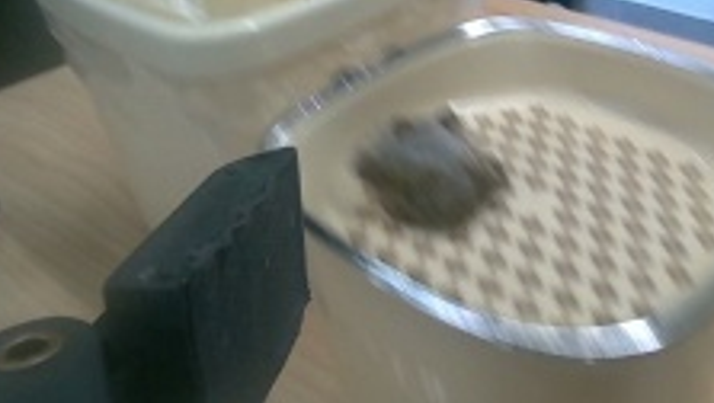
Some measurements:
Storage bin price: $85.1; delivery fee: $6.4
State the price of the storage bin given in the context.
$85.1
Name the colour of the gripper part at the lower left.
Black or very dark grey
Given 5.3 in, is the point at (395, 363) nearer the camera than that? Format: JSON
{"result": false}
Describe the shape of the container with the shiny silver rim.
It is a rounded rectangle, with curved corners and sides.
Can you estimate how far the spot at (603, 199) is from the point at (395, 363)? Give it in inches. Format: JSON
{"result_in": 3.4}
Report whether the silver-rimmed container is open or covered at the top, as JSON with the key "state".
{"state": "open"}
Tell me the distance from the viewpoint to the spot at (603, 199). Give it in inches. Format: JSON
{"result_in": 8.4}
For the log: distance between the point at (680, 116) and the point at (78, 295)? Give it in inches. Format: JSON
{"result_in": 11.7}
